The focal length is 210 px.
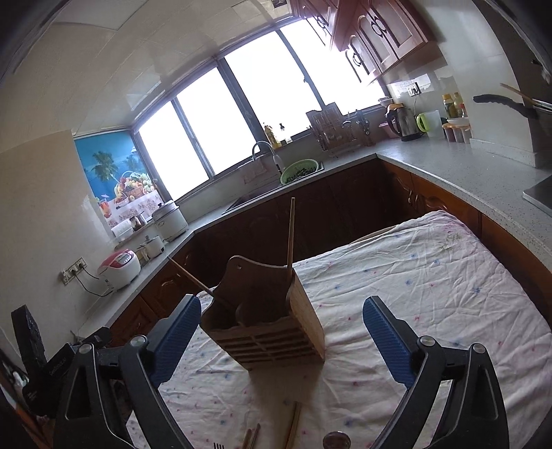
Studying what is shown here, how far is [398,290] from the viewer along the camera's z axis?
0.326 metres

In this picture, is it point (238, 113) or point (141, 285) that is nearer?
point (141, 285)

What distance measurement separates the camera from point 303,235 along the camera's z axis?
4.849 feet

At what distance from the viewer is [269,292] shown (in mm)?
297

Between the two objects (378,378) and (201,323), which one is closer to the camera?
(378,378)

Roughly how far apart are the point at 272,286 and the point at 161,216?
1679mm

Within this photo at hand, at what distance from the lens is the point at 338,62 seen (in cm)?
142.9

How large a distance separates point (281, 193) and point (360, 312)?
1.108 metres

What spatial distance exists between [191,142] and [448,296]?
2410 millimetres

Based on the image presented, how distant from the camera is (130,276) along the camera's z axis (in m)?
1.109

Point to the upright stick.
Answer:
(291, 235)

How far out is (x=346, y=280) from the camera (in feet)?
1.384

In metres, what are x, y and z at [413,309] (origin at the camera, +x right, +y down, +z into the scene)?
(0.211, 0.115, 0.275)

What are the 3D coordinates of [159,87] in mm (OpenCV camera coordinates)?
(-1316, -1620, 1599)

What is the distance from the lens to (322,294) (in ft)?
1.378

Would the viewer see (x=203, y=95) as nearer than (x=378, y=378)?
No

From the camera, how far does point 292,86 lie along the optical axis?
1637mm

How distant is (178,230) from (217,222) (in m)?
0.455
